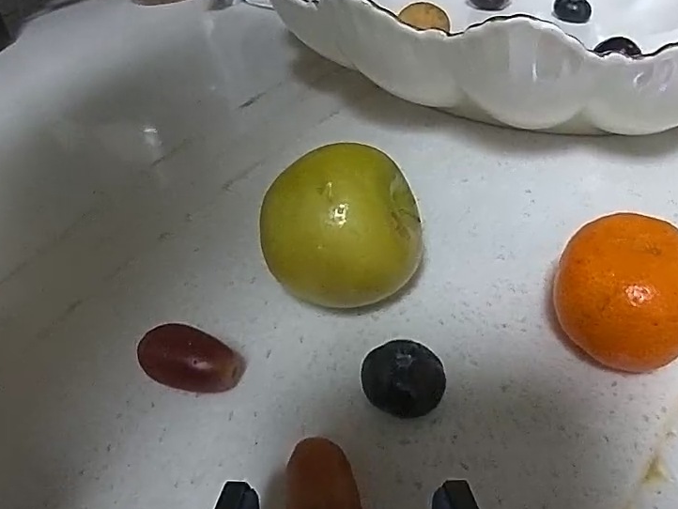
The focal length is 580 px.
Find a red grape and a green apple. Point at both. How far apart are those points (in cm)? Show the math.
Red grape: at (191, 357), depth ≈ 16.1 cm
Green apple: at (341, 224), depth ≈ 14.9 cm
Gap across the image ≈ 5.5 cm
Depth gap = 16.1 − 14.9 = 1.2 cm
Straight-line distance = √(gap across the image² + depth gap²) = √(5.5² + 1.2²) = 5.6 cm
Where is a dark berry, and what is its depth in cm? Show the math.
Position in the image: (402, 377)
Edges: (361, 379), (445, 379)
Apparent size = 445 − 361 = 84 px
Real size ≈ 2.2 cm
Depth = focal length × real size ÷ apparent size = 580 × 2.2 ÷ 84 = 15.2 cm
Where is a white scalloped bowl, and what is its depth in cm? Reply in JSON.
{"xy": [646, 95], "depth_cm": 16.4}
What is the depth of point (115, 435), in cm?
16.3
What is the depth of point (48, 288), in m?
0.211
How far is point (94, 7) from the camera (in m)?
0.486
